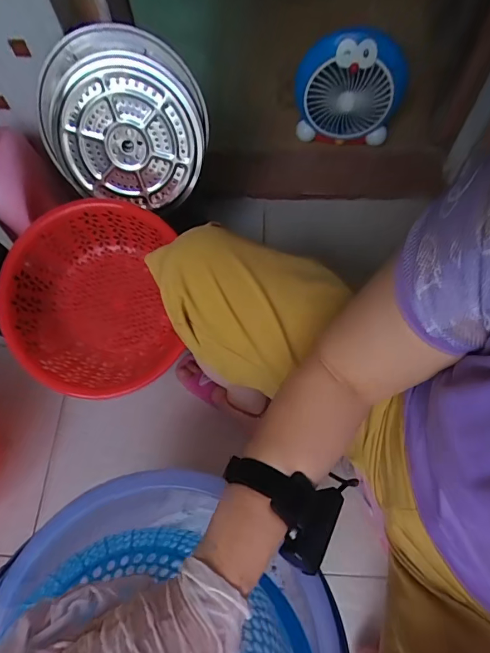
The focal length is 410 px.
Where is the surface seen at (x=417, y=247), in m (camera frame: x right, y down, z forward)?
(0.107, -0.049, 0.256)

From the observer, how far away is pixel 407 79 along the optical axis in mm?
918

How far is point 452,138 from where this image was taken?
37.69 inches

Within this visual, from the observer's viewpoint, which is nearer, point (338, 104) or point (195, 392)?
point (195, 392)

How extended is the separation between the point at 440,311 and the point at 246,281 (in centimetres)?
23.4

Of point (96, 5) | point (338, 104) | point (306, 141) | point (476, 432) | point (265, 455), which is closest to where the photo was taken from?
point (476, 432)

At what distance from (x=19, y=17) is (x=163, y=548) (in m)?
0.732

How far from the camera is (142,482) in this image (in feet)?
1.502

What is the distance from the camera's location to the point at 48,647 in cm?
30.7

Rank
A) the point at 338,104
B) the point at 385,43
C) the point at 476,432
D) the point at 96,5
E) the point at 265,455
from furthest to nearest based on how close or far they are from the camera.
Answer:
the point at 338,104 → the point at 385,43 → the point at 96,5 → the point at 265,455 → the point at 476,432

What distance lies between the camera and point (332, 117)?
0.975 m

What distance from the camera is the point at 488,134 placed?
81.2 cm

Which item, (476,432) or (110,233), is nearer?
(476,432)

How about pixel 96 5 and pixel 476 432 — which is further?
pixel 96 5

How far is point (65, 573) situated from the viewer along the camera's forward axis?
376mm

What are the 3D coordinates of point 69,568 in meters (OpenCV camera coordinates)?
(-0.162, 0.224, 0.382)

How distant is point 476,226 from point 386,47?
2.605 ft

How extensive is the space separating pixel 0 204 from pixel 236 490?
2.118 ft

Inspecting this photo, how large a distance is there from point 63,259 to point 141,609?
0.596 metres

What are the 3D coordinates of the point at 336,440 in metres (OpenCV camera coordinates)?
(0.077, 0.096, 0.349)

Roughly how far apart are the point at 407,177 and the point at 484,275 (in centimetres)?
96.0

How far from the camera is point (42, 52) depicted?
64.3 centimetres

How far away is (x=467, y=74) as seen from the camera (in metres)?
0.868
